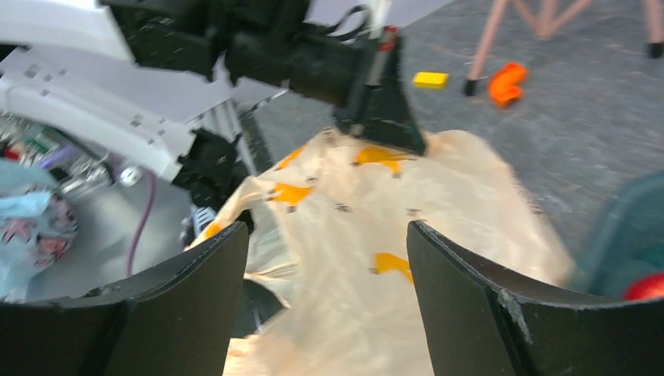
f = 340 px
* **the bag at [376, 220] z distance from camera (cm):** 27
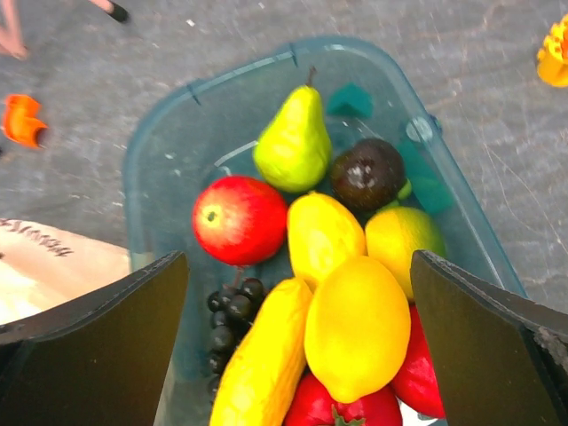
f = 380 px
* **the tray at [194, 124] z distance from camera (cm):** 37
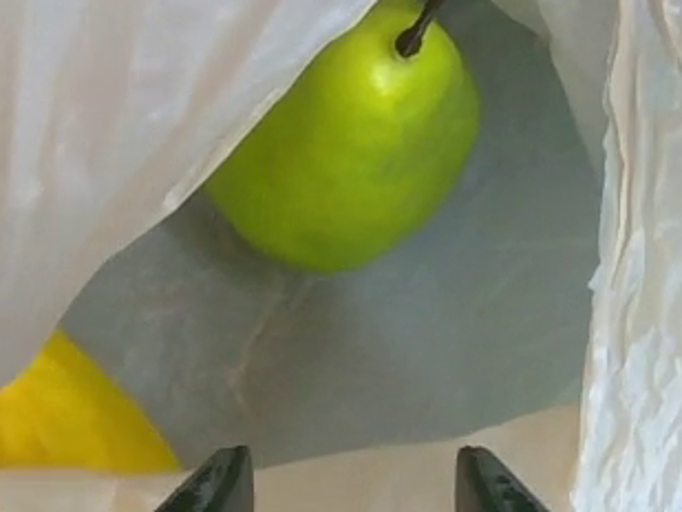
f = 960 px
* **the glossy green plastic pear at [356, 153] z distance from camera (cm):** 20
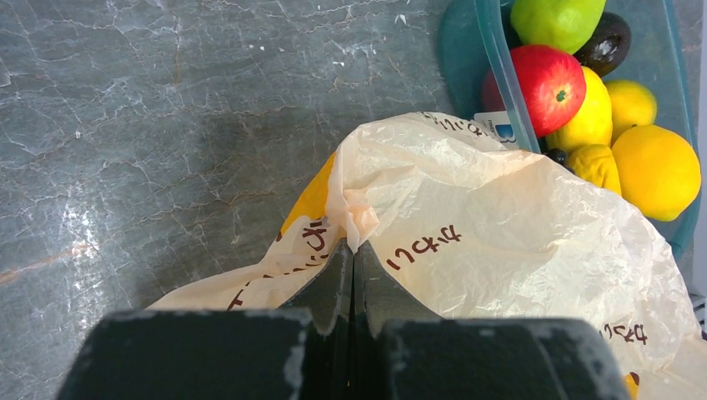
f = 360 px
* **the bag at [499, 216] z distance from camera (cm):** 16
